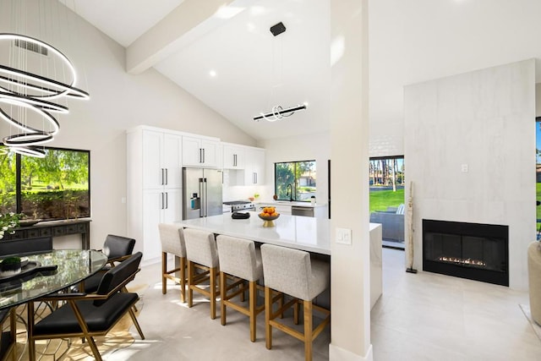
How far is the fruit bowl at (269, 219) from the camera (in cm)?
307.2
